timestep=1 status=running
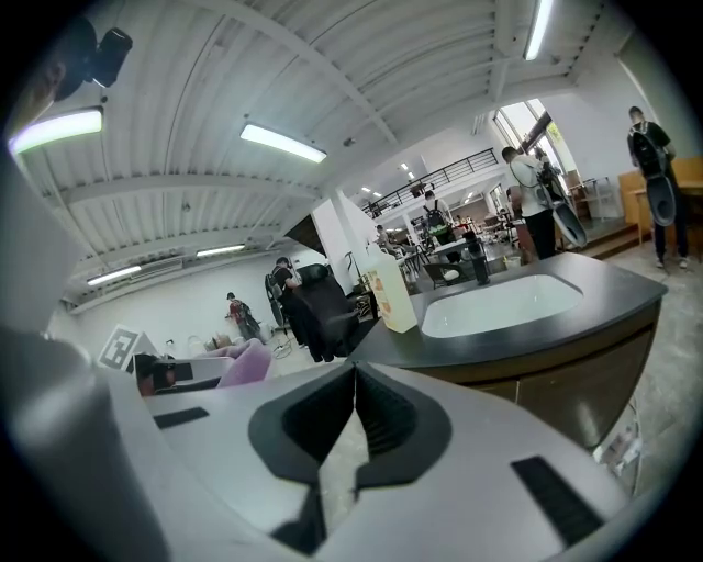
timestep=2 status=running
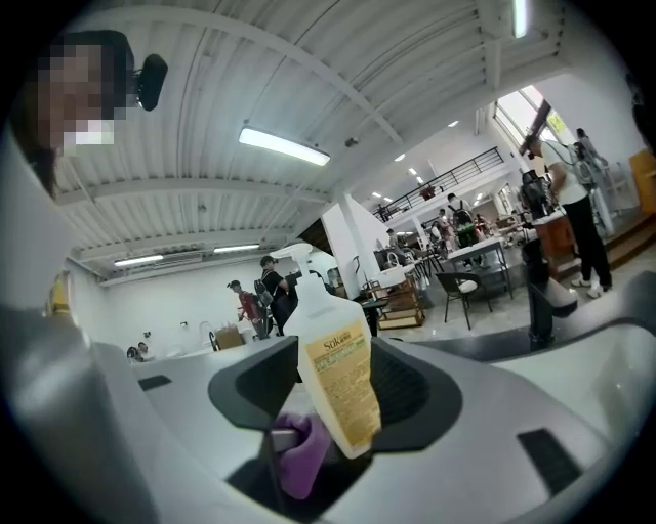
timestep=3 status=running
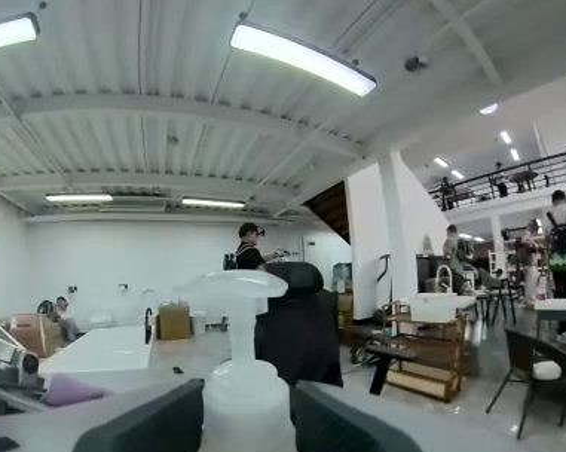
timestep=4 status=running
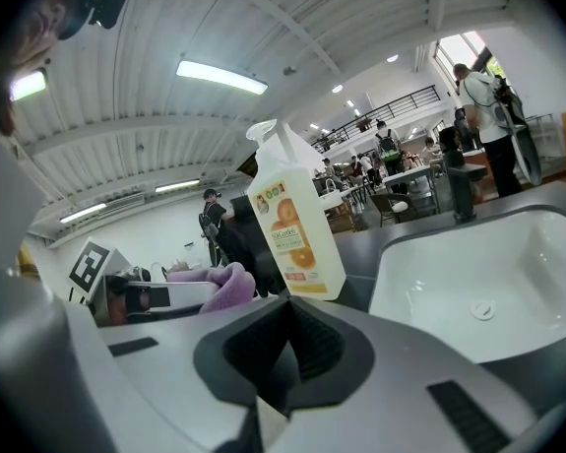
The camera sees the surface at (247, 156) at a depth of 3.84 meters.
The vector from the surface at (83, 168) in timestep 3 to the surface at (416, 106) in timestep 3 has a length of 4.74 meters.
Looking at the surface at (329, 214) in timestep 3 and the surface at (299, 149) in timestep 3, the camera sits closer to the surface at (299, 149) in timestep 3.
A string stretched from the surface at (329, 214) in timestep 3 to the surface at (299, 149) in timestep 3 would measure 1.98 meters.
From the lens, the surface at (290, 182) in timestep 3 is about 4.52 meters away.
